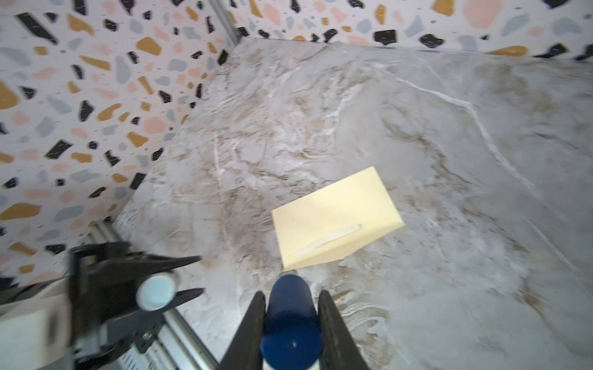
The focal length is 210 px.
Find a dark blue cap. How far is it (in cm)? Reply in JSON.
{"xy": [290, 323], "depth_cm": 7.4}
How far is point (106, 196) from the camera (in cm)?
62.4
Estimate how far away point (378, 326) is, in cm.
30.4
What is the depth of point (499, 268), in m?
0.283
